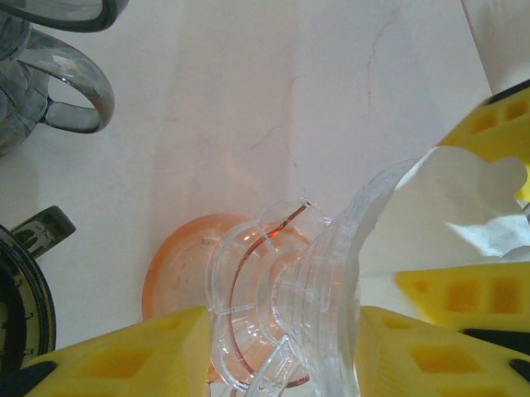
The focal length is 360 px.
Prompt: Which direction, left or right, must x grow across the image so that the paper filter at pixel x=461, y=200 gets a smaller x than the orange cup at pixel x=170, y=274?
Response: left

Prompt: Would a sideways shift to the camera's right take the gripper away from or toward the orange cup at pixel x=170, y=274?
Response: away from

